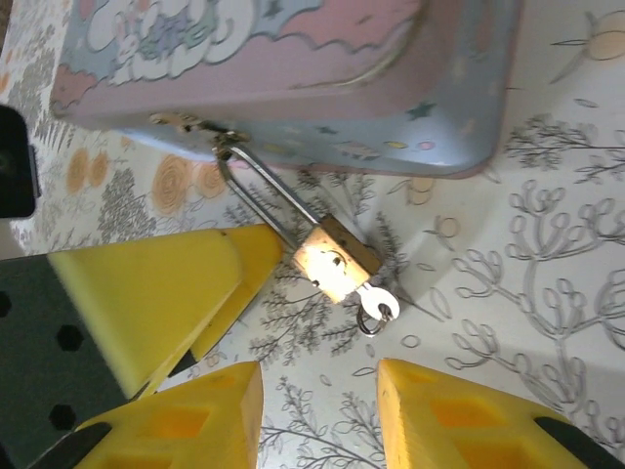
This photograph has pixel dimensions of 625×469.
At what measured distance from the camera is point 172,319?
8.8cm

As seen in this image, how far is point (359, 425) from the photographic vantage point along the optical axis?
0.139m

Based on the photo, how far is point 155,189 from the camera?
0.246 meters

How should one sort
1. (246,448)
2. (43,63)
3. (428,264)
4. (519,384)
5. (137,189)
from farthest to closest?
(43,63)
(137,189)
(428,264)
(519,384)
(246,448)

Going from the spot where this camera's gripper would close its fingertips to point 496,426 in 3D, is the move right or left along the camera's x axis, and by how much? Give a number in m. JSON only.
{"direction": "right", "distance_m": 0.029}

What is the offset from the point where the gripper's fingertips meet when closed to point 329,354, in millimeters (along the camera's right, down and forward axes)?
(4, 12, 58)

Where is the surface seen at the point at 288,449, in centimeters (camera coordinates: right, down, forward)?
(-1.1, 8.9, 15.6)

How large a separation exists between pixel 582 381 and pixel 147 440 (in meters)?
0.109

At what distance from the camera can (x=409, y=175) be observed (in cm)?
14.0

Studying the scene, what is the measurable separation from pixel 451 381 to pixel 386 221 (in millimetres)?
78

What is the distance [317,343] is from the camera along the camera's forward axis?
0.155 metres

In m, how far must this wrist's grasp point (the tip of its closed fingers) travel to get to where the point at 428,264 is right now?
0.061

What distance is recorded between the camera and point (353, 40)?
0.073m

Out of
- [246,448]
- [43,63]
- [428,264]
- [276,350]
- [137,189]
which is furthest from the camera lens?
[43,63]

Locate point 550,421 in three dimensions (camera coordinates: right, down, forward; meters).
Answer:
(0.039, 0.031, 0.062)

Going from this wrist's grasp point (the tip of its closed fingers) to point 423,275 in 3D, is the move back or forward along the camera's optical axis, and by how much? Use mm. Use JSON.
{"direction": "forward", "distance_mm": 41}

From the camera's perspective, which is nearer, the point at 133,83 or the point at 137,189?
the point at 133,83

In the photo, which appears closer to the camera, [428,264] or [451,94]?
[451,94]

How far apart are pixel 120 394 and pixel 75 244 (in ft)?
0.895

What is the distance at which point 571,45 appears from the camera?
11.7 cm

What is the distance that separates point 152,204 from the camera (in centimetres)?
24.5

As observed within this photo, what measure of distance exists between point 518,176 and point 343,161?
59mm

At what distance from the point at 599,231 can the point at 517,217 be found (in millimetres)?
21

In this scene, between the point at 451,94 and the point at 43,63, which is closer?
the point at 451,94

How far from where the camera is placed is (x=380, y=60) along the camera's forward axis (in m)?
0.069

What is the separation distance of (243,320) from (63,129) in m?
0.307

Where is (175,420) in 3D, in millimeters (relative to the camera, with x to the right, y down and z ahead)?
(-27, 36, 72)
